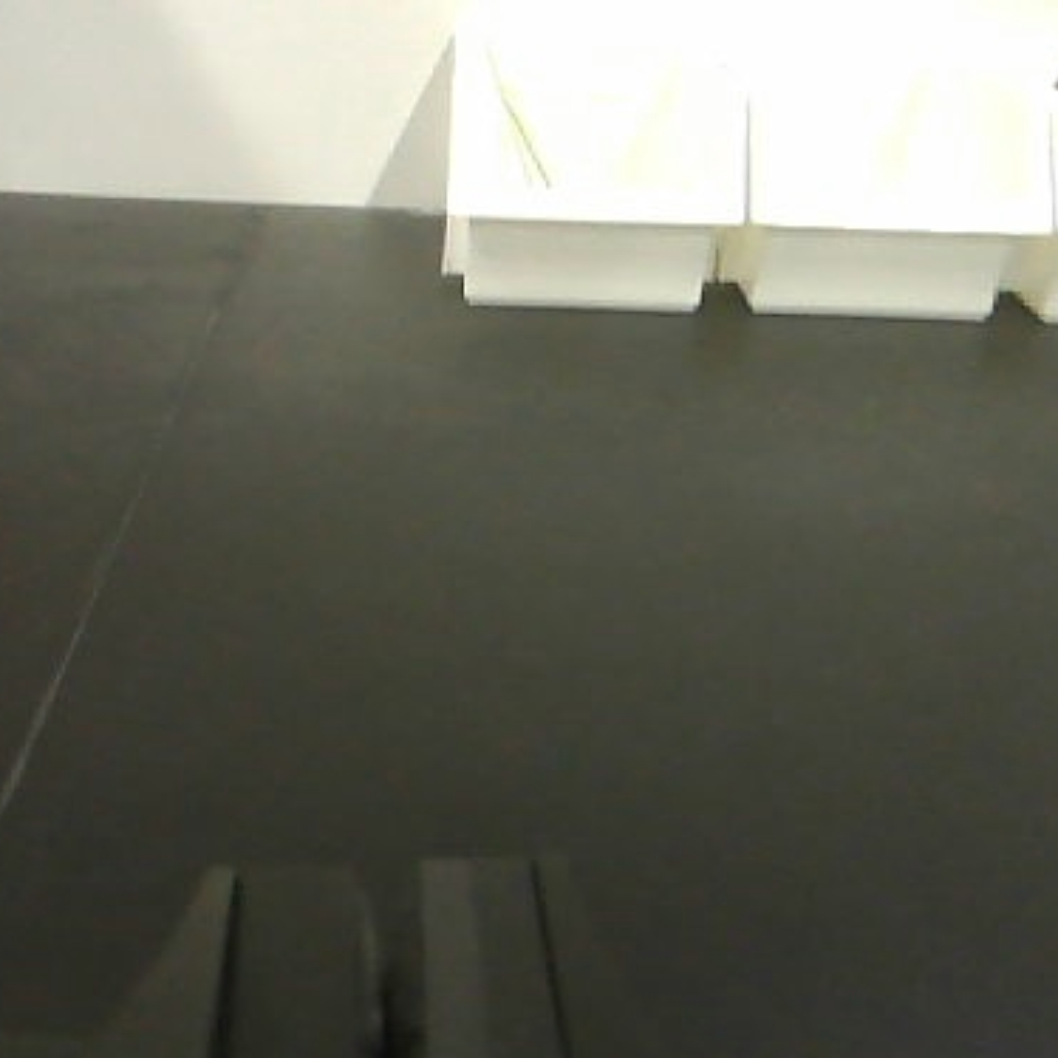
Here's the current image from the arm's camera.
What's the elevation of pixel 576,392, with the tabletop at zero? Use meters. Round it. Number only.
0.00
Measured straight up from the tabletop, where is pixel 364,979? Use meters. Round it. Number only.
0.17
